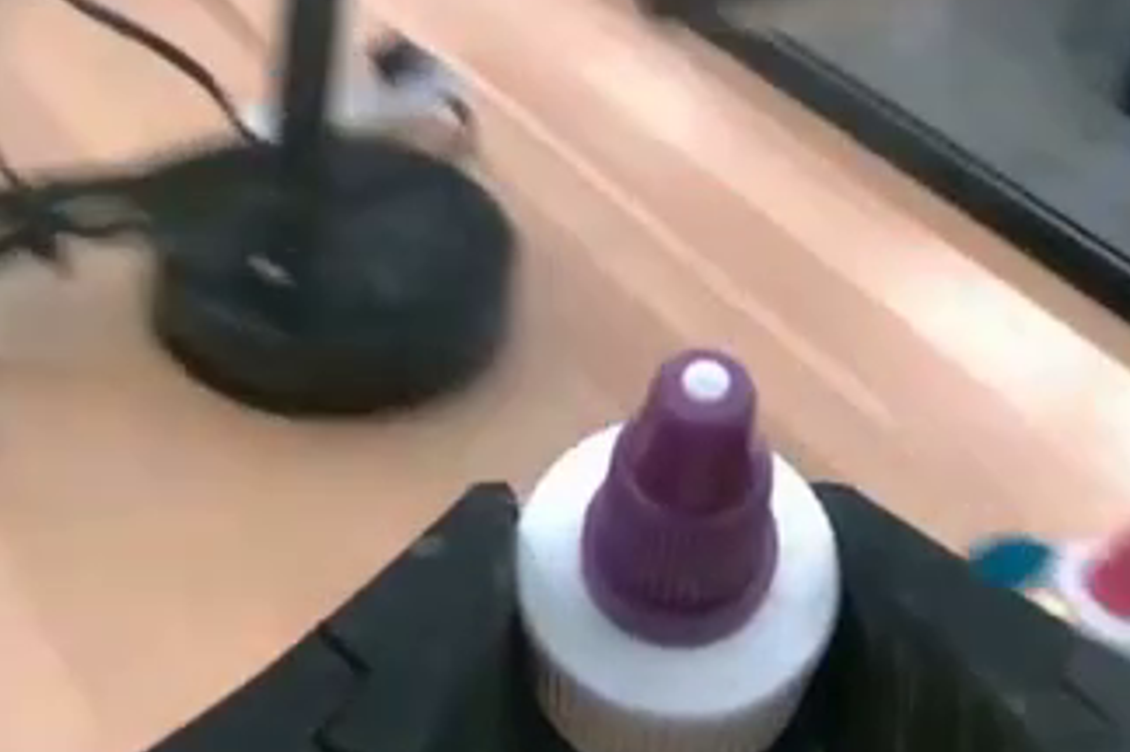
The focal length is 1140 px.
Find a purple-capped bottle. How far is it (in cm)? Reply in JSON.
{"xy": [673, 561], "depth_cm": 8.2}
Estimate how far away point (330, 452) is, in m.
0.348
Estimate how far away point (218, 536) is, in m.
0.317
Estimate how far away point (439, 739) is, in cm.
6.4
